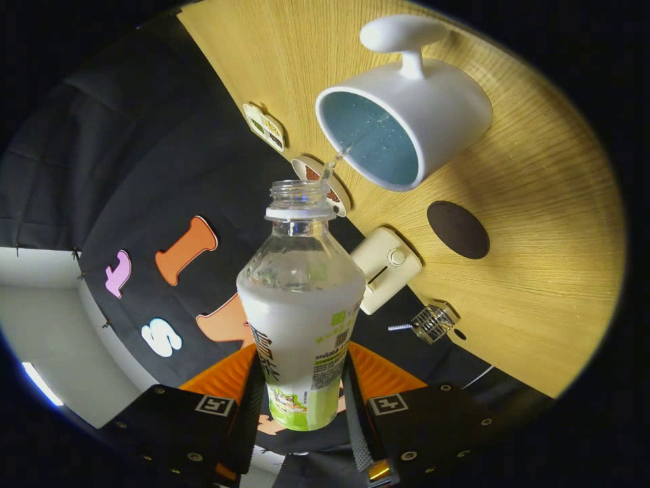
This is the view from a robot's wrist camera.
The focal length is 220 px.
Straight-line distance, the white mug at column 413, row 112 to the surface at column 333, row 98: 0.05 meters.
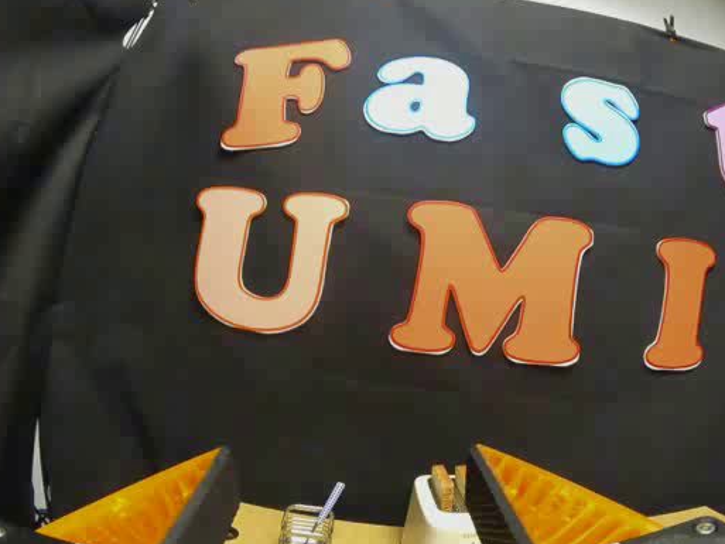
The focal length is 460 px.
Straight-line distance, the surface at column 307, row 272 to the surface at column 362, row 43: 0.58 meters.
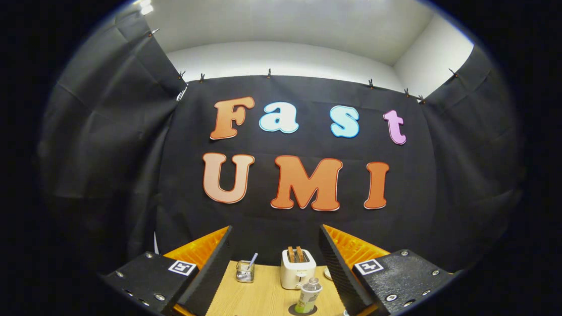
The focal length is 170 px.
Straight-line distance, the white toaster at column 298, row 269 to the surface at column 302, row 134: 0.70 meters.
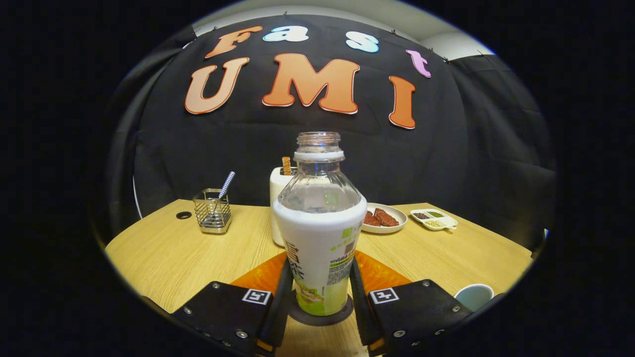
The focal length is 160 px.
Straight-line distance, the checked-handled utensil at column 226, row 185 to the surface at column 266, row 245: 0.19 meters.
